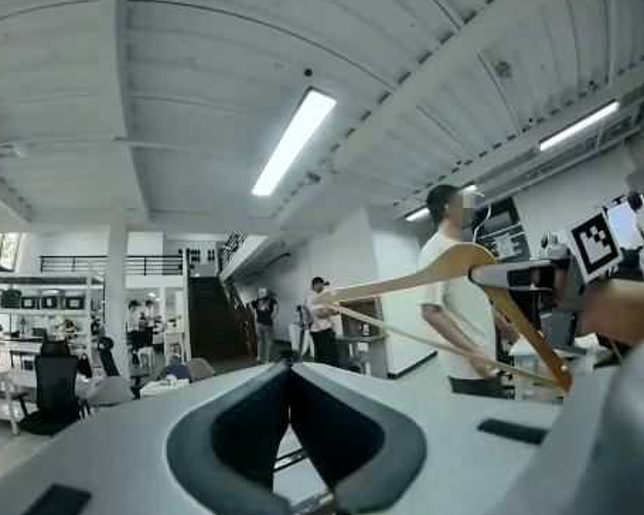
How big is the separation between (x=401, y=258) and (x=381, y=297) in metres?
0.90

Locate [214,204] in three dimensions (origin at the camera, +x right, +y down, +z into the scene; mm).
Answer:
(-1472, -755, 2659)

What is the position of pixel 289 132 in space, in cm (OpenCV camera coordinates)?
(-19.7, -85.5, 131.9)

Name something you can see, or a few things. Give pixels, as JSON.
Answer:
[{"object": "hanger", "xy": [452, 272]}]

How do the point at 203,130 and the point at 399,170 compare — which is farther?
the point at 399,170

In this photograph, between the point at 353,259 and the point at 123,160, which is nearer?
the point at 123,160

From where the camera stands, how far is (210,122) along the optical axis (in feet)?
4.64

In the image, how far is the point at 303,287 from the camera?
188.62 inches

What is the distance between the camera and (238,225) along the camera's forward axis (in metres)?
3.10

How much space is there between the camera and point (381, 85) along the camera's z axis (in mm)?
1430

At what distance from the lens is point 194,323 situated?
12.749 feet

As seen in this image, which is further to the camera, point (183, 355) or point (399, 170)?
point (183, 355)

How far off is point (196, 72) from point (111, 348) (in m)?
2.83

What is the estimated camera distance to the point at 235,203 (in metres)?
2.76

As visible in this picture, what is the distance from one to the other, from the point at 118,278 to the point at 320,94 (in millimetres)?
2923

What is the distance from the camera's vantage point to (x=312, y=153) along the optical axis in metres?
2.12

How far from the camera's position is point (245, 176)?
7.371ft

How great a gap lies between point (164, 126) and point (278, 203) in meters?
1.87
